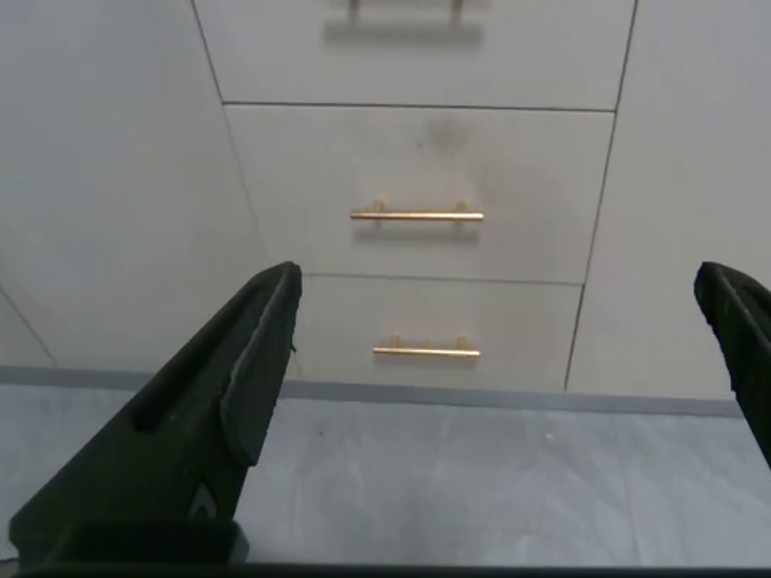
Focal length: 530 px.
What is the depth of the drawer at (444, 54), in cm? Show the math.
Real size ≈ 38.9 cm
Edges: (211, 54), (624, 54)
Size in pixels = 624 - 211 = 413 px
Depth = focal length * real size / size in pixels = 530 * 38.9 / 413 = 49.9 cm
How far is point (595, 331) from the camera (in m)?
0.690
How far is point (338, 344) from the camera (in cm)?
74.5
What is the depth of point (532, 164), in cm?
55.1
